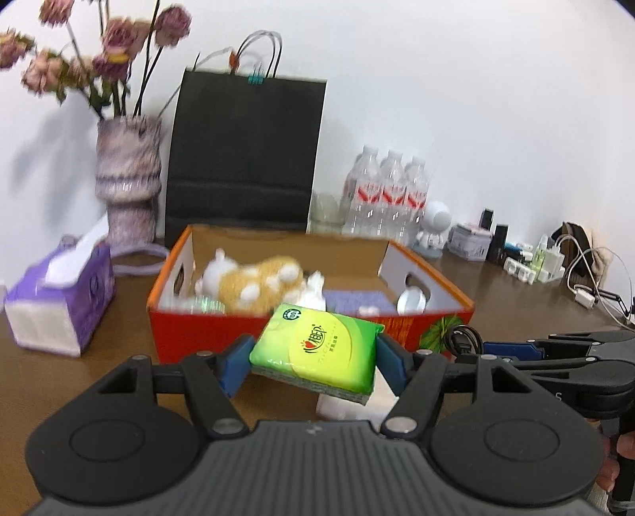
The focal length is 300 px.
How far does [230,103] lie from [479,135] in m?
0.645

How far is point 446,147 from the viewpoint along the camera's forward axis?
0.660 meters

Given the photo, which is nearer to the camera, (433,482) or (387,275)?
(433,482)

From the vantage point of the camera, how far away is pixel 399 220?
660 mm

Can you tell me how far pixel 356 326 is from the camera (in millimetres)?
151

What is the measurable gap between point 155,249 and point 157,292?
0.890 feet

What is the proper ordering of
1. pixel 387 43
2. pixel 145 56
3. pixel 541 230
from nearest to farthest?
pixel 145 56 → pixel 387 43 → pixel 541 230

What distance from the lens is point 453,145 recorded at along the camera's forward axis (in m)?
0.662

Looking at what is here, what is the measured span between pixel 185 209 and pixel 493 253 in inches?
30.17

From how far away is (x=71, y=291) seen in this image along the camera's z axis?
8.19 inches

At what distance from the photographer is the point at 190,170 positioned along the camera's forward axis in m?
0.445

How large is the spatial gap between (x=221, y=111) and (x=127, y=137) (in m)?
0.165

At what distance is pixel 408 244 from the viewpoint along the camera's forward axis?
0.703m

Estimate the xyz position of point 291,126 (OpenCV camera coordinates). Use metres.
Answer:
(-0.041, -0.236, 0.459)

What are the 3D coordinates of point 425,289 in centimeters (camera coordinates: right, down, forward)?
(15.1, 3.1, 38.7)

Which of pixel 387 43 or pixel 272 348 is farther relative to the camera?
pixel 387 43

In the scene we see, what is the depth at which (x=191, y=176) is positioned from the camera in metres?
0.449
